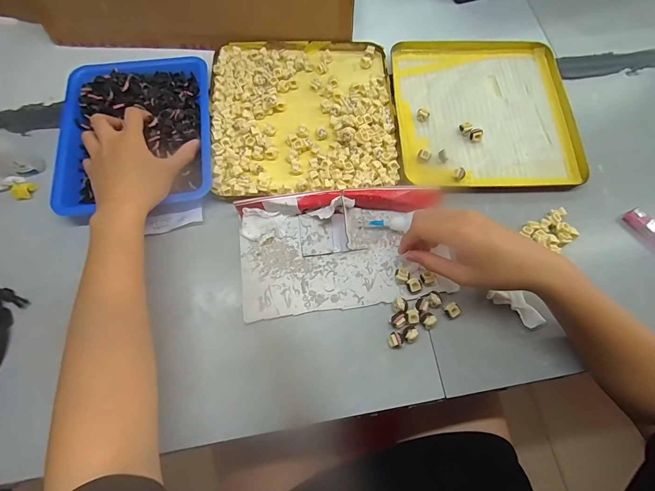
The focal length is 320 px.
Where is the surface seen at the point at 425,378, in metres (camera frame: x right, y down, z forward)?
(0.101, 0.137, 0.326)

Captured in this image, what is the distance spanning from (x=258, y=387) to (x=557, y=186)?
1.392ft

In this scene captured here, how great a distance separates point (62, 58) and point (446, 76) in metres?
0.543

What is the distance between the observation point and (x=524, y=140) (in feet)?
1.363

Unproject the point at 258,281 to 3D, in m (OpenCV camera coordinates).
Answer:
(-0.077, 0.040, 0.356)

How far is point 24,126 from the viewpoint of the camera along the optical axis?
0.423m

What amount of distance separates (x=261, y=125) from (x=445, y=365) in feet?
1.182

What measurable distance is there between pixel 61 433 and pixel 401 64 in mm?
536

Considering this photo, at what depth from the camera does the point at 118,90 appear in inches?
15.60

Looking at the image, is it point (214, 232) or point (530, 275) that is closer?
point (530, 275)

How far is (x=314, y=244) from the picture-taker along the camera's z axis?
14.47 inches

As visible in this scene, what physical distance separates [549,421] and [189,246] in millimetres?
1205

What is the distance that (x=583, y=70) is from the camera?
0.456 metres

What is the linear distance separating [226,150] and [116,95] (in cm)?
14.7

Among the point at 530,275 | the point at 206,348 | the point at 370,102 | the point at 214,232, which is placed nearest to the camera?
the point at 530,275

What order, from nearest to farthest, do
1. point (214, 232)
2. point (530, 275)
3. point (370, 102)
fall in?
point (530, 275), point (214, 232), point (370, 102)

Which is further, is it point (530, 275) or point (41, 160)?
point (41, 160)

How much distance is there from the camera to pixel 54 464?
0.215m

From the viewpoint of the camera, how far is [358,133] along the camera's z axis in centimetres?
40.5

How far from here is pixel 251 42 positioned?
0.448m

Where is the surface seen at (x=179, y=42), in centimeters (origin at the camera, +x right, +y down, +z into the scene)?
(-21.6, -29.7, 46.9)

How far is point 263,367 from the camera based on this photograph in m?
0.330

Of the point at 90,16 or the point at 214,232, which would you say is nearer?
the point at 214,232
